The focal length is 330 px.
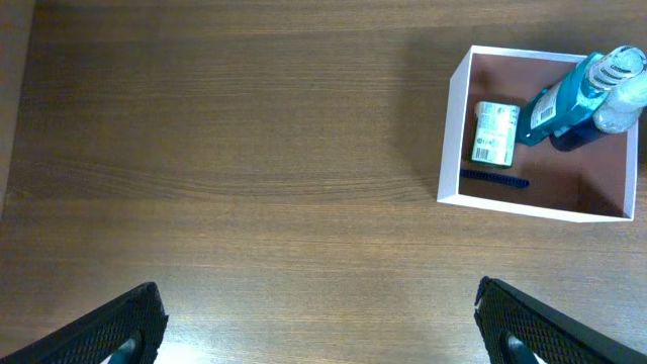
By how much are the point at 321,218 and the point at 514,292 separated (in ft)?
1.340

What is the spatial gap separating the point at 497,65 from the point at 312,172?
29.4cm

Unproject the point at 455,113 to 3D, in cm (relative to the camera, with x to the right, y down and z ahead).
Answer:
(17.2, -9.1, 43.6)

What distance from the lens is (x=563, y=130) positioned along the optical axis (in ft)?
1.413

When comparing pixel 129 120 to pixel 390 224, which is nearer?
pixel 390 224

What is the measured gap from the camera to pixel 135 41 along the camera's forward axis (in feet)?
1.852

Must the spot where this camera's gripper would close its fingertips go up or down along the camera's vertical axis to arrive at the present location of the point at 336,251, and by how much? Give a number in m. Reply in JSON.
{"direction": "down", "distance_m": 0.066}

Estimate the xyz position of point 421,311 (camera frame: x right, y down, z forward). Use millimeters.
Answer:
(131, 179, 453)

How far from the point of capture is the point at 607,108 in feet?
1.201

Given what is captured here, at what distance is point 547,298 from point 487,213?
0.135 m

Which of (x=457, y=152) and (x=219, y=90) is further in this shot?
(x=219, y=90)

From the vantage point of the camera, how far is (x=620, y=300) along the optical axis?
1.413 feet

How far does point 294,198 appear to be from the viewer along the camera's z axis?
0.494 metres

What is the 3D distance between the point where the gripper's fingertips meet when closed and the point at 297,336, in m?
0.414

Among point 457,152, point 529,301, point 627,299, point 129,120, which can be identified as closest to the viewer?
point 529,301

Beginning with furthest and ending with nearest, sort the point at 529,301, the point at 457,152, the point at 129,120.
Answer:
1. the point at 129,120
2. the point at 457,152
3. the point at 529,301

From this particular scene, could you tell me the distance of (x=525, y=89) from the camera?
1.563ft

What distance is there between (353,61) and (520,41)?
0.256 meters

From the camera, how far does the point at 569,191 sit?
457mm

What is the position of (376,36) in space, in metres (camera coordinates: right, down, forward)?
(0.080, -0.232, 0.521)

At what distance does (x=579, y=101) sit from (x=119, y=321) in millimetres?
431

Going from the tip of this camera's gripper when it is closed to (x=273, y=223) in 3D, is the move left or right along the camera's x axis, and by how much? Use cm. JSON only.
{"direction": "left", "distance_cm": 7.8}

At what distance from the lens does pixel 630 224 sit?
0.443m

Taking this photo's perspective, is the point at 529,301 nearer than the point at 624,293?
Yes

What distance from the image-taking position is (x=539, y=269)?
1.464 ft

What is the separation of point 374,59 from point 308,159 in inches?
7.46

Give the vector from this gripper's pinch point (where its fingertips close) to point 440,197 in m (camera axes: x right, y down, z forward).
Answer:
(0.159, -0.013, 0.360)
